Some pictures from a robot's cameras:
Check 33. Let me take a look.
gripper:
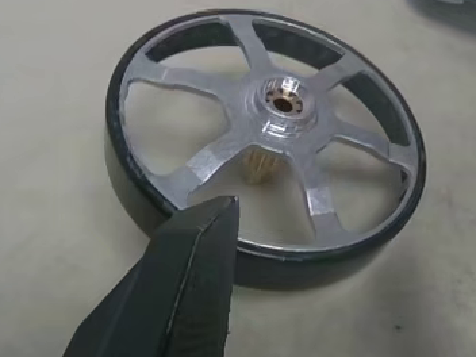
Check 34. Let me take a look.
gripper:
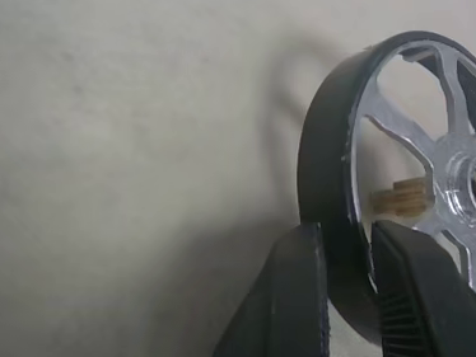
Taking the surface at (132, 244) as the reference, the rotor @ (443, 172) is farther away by 30 millimetres.
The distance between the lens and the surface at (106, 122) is 104 millimetres.
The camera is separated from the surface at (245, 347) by 65 millimetres.
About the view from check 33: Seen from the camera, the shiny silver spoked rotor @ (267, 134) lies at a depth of 105 millimetres.
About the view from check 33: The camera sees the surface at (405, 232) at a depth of 121 millimetres.
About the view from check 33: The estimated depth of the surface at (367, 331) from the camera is 105 millimetres.
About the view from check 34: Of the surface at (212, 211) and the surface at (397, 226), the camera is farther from the surface at (212, 211).
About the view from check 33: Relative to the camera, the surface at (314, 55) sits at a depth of 130 millimetres.
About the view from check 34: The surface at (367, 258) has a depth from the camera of 96 millimetres.
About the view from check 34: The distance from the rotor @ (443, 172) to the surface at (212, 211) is 62 millimetres.
